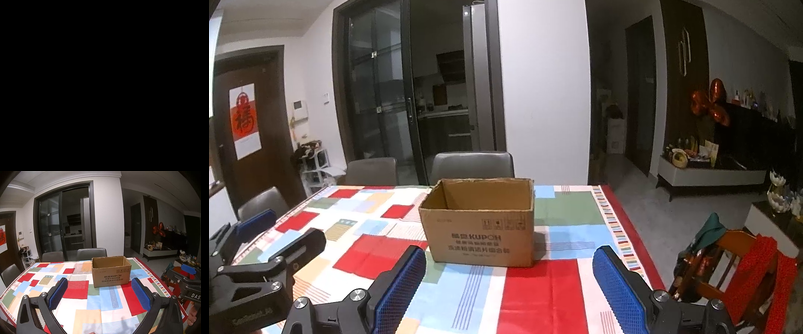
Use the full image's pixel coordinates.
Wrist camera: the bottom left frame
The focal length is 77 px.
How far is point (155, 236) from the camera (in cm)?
222.2
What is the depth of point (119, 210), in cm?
132.7
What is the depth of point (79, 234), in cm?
339.8
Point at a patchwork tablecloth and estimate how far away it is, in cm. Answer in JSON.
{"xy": [80, 297], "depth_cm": 39.1}
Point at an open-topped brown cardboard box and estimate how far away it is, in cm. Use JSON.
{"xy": [110, 276], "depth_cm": 43.6}
